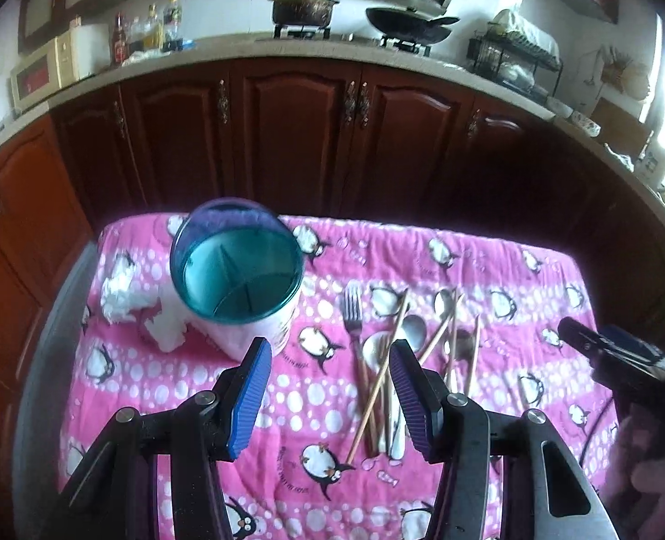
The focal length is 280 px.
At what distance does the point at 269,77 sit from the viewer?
0.685 metres

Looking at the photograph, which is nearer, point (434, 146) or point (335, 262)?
point (335, 262)

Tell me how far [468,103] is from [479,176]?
318 mm

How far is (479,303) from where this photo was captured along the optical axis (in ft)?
1.250

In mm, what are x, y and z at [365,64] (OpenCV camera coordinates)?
(99, -614, 675)

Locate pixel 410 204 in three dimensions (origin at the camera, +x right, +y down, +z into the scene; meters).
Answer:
(0.313, -0.263, 1.085)

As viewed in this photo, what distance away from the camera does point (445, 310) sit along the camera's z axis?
1.210ft

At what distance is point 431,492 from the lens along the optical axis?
0.208 metres

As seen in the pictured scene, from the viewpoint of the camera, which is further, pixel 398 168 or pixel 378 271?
pixel 398 168

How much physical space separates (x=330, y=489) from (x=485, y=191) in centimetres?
117.8

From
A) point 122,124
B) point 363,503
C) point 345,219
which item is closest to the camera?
point 363,503

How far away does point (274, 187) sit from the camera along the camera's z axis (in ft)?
3.245

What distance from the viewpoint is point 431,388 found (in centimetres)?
8.5

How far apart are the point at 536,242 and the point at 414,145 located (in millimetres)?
634

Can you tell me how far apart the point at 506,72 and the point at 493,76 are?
0.255ft

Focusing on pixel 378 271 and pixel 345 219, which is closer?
pixel 378 271

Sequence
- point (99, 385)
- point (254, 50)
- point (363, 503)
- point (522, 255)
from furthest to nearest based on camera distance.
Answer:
point (254, 50)
point (522, 255)
point (99, 385)
point (363, 503)

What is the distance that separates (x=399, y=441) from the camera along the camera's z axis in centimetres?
25.0

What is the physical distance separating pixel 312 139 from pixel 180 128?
45.1 centimetres

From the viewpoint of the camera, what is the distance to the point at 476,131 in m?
0.838

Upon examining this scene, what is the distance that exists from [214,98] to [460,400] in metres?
0.950

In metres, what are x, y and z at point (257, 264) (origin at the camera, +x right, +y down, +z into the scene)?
(-0.078, -0.006, 0.286)

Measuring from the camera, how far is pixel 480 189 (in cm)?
102.9
